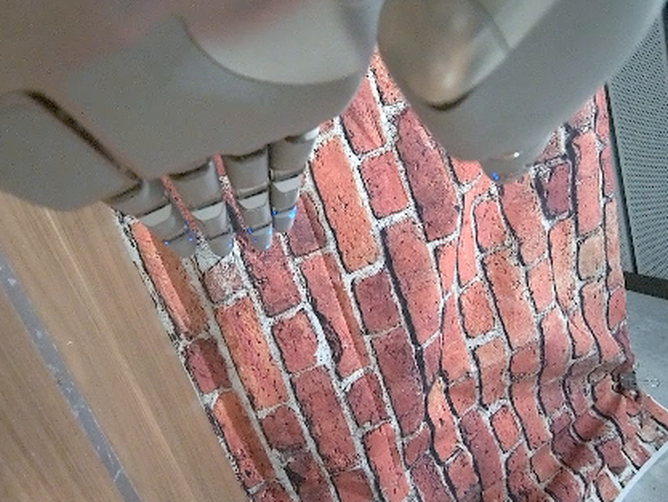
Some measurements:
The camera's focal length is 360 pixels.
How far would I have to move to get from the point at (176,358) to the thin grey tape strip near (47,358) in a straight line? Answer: 28.8 cm
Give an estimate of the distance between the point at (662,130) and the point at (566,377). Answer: 86.9 cm
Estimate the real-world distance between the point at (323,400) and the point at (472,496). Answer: 43.8 cm
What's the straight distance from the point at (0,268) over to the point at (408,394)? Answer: 55.6 cm
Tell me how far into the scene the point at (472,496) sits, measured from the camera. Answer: 78.2 cm
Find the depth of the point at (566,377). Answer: 81.9 cm
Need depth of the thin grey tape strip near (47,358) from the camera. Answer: 23.5 cm
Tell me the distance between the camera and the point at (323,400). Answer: 58.1 cm
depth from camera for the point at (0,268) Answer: 22.2 cm
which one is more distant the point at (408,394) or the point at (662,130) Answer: the point at (662,130)
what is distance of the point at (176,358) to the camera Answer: 51.2 cm
